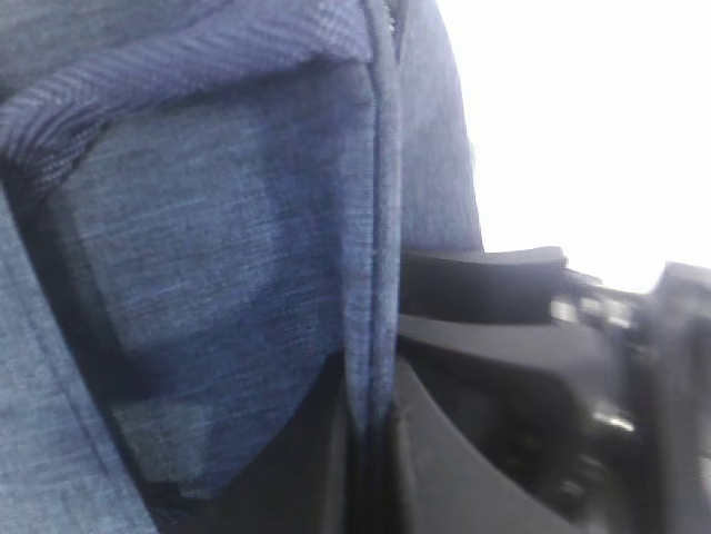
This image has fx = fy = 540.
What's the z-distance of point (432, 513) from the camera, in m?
~0.065 m
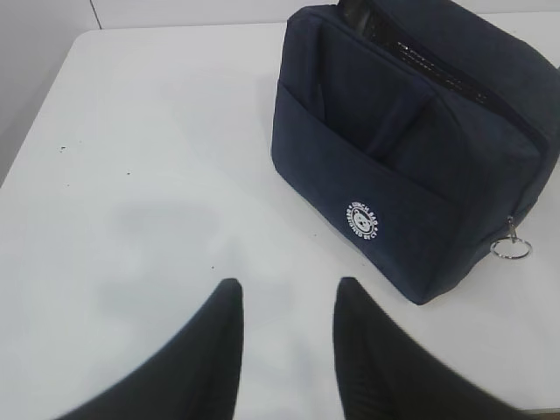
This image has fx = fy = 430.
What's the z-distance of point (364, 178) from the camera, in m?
~0.348 m
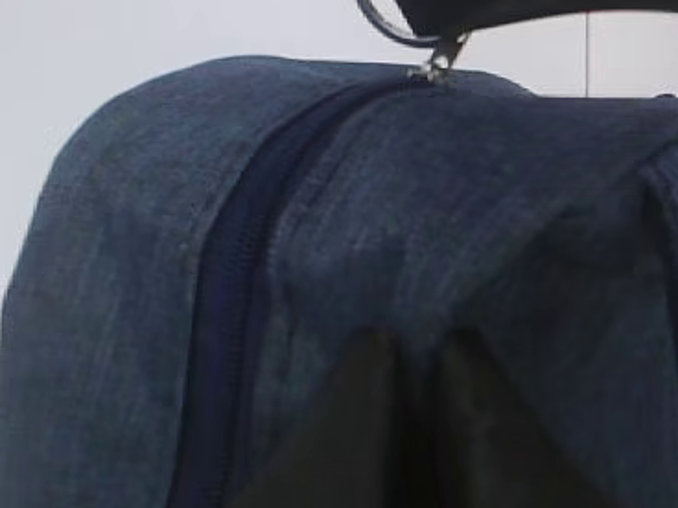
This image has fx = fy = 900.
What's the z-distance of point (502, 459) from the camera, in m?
~0.088 m
